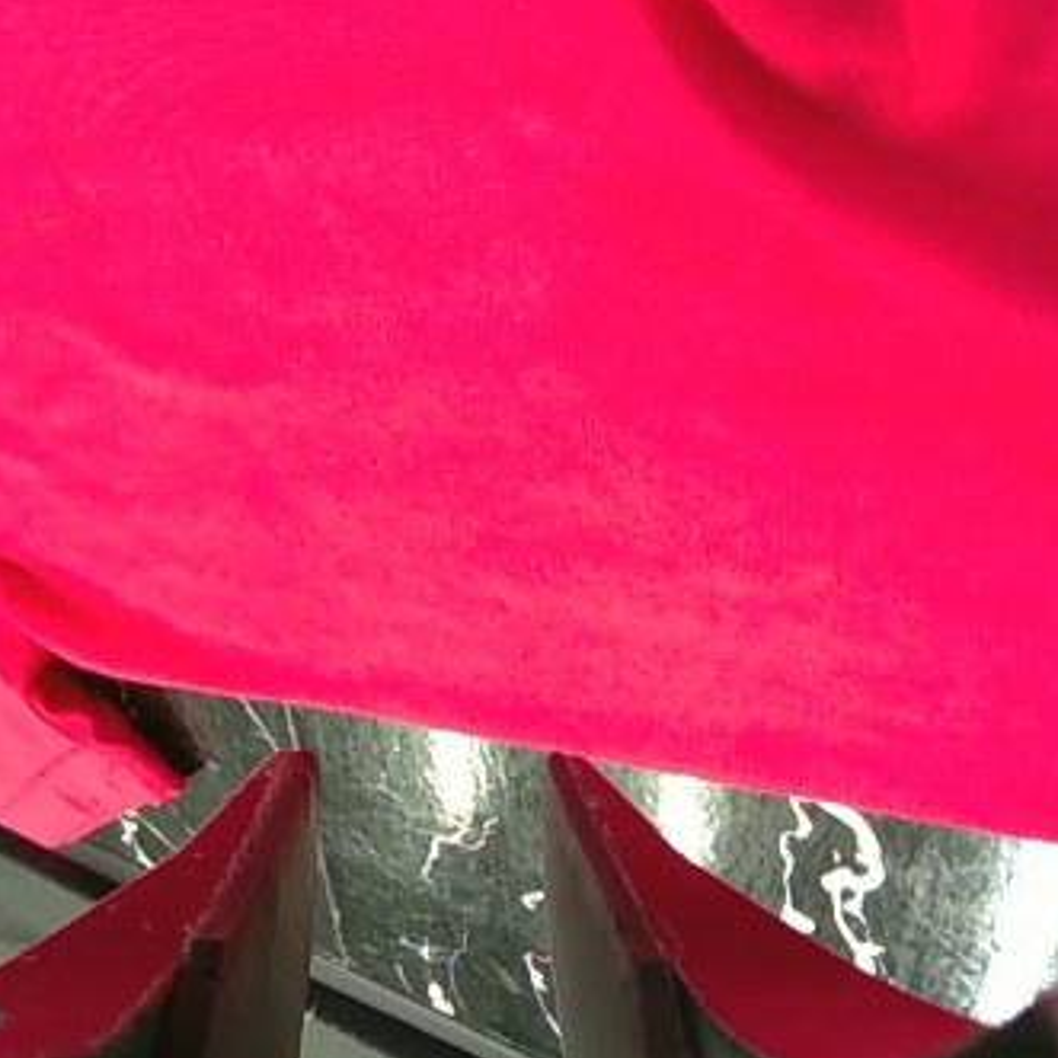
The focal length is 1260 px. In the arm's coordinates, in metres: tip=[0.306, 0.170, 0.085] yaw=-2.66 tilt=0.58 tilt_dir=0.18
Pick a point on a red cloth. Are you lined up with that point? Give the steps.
Red cloth: at (787, 311)
Where the gripper would land: (675, 479)
Gap right in the picture ≈ 0.014 m
Gap up in the picture ≈ 0.032 m
Picture right, in the arm's axes = (cos(yaw), sin(yaw)) = (cos(-2.66), sin(-2.66)) = (-0.886, -0.463)
Picture up, in the arm's axes = (-sin(yaw), cos(yaw)) = (0.463, -0.886)
Move = gap right · picture right + gap up · picture up = 0.014 · (-0.886, -0.463) + 0.032 · (0.463, -0.886) = (0.002, -0.035) m
Goal = tip + move = (0.306, 0.170) + (0.002, -0.035) = (0.308, 0.135) m
Distance to move = √(0.002² + (-0.035)²) = 0.035 m
Lined up (within 0.02 m)? 0.035 ≥ 0.02, so no
